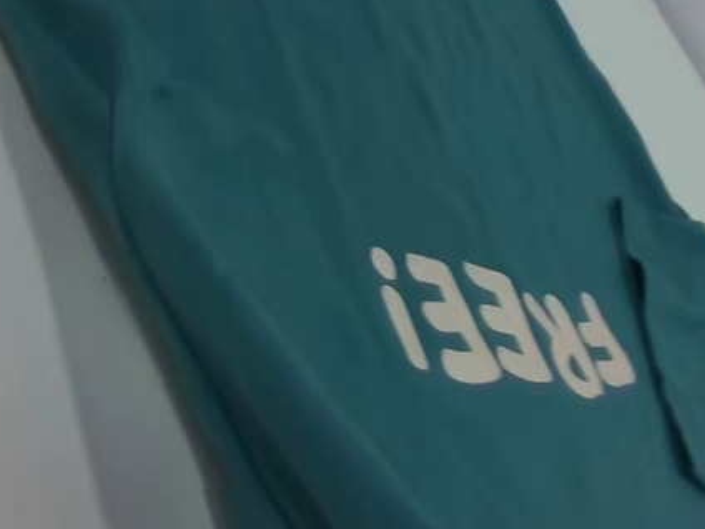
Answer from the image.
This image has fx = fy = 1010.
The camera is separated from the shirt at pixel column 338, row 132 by 16 inches.
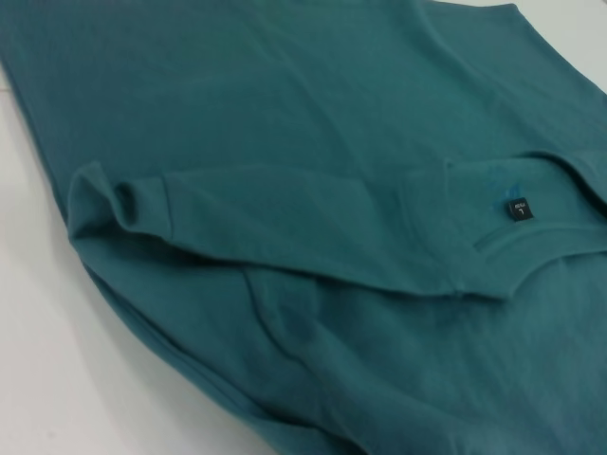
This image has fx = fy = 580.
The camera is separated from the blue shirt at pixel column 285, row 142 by 14 inches.
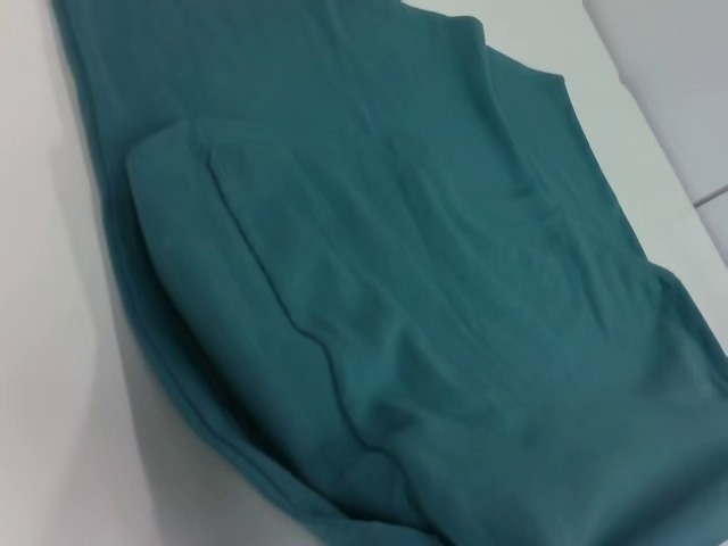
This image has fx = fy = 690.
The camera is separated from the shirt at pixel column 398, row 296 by 14 inches.
